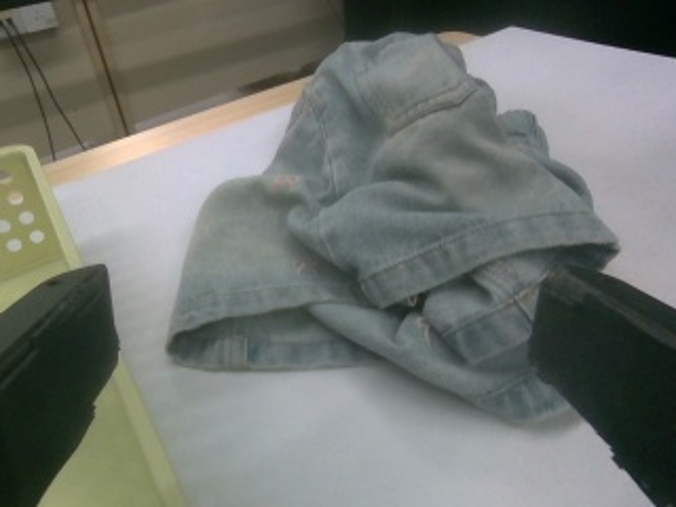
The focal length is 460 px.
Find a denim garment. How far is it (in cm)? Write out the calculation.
Location: (400, 212)
Opposite edges: (221, 186), (617, 252)
Span in the image = sqrt((617 - 221)^2 + (252 - 186)^2) = 401 px
True span: about 22.6 cm
Depth = focal length * true span / span in the image = 460 * 22.6 / 401 = 25.9 cm
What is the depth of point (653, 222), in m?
0.30
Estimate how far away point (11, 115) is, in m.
1.28
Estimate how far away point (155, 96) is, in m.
1.53
